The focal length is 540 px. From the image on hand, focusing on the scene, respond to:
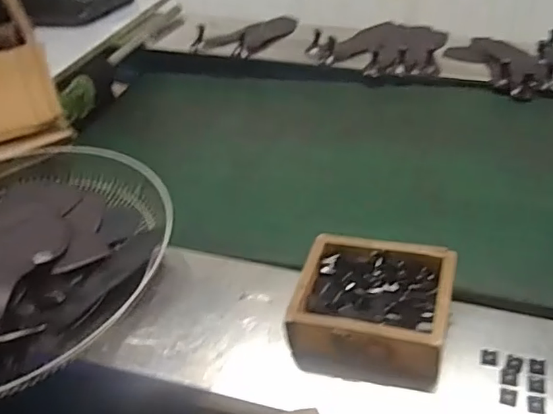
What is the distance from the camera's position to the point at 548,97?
99.7 cm

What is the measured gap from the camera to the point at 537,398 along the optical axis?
0.548 metres

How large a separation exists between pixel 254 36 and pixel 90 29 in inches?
17.05

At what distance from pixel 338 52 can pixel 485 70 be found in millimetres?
320

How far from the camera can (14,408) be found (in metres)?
1.246

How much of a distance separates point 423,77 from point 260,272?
614mm

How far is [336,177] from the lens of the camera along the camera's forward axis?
998 mm

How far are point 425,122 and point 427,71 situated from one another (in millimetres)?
118

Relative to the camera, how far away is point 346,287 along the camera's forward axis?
661 millimetres

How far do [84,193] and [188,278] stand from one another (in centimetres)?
23.8

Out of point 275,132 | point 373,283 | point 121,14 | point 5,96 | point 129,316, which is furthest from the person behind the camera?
point 121,14

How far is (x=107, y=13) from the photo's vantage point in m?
1.477

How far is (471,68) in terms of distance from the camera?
108.7 centimetres

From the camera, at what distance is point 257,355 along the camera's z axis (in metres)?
0.663

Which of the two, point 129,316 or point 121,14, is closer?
point 129,316

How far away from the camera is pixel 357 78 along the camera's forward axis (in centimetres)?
116.5

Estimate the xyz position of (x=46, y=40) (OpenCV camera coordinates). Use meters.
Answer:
(-0.520, -0.383, 1.350)

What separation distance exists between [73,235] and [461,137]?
704mm

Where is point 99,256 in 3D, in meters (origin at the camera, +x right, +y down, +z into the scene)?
(-0.243, 0.070, 0.798)

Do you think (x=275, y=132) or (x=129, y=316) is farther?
(x=275, y=132)

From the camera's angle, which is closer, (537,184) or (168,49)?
(537,184)

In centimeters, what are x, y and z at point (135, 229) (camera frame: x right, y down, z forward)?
(-20.5, 3.4, 84.0)

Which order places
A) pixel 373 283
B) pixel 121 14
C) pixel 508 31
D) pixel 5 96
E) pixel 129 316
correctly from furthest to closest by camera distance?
pixel 508 31, pixel 121 14, pixel 5 96, pixel 129 316, pixel 373 283
